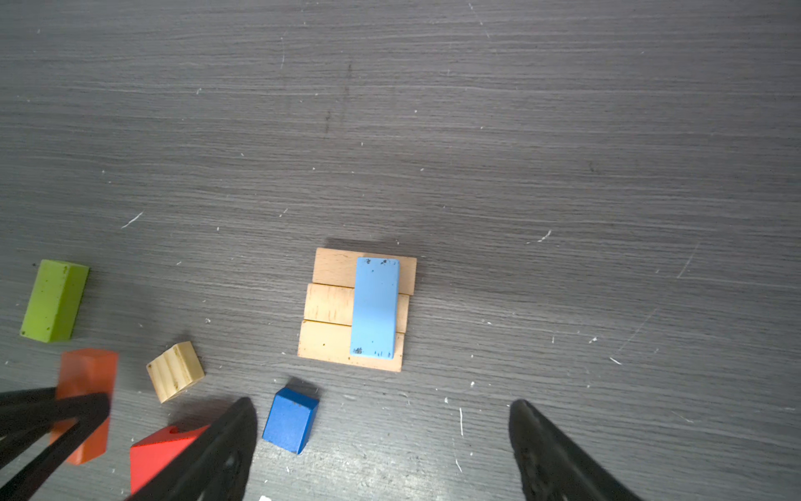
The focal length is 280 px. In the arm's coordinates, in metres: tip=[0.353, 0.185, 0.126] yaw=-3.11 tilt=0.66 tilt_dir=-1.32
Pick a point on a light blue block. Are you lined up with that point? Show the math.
Light blue block: pixel (374, 308)
Going straight down, the gripper lands at: (411, 352)
Error right in the image ~ -0.020 m
Error up in the image ~ 0.031 m
Image right, in the arm's axes = (cos(yaw), sin(yaw)) = (cos(-3.11), sin(-3.11)) = (-1.000, -0.032)
Image up, in the arm's axes = (-sin(yaw), cos(yaw)) = (0.032, -1.000)
Move = error right * image right + error up * image up = -0.020 * (-1.000, -0.032) + 0.031 * (0.032, -1.000) = (0.021, -0.030) m
Target = tip + move = (0.353, 0.185) + (0.021, -0.030) = (0.374, 0.155) m
Length of the move = sqrt(0.021**2 + (-0.030)**2) = 0.037 m
Lined up (within 0.02 m)? 0.037 >= 0.02, so no
